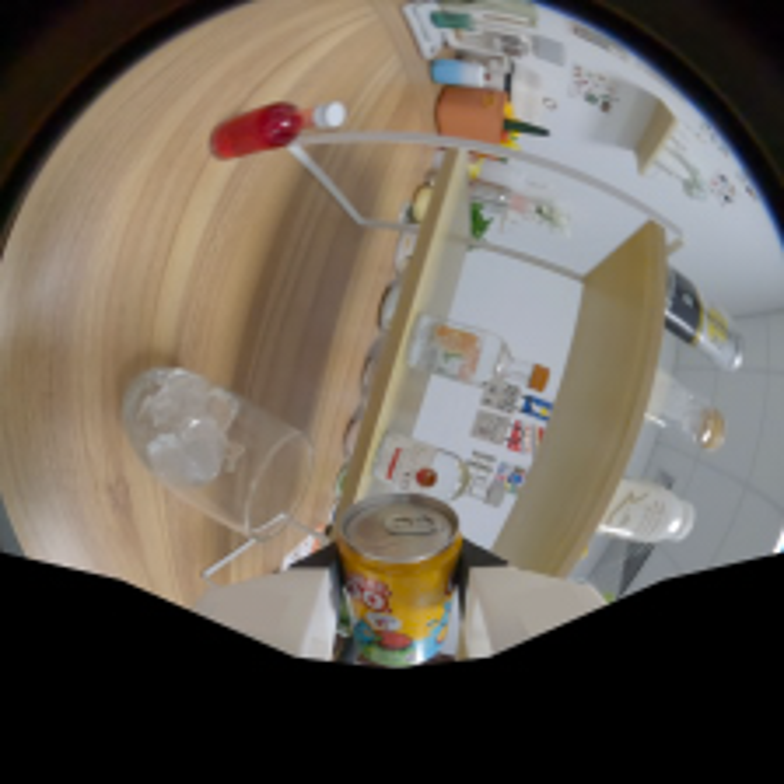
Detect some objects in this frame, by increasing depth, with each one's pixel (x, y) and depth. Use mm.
1. glass with ice: [243, 467], 119 mm
2. clear glass bottle: [467, 355], 186 mm
3. clear glass bottle: [404, 463], 207 mm
4. clear glass bottle: [495, 197], 539 mm
5. green plant: [551, 215], 1075 mm
6. green plant: [481, 222], 1197 mm

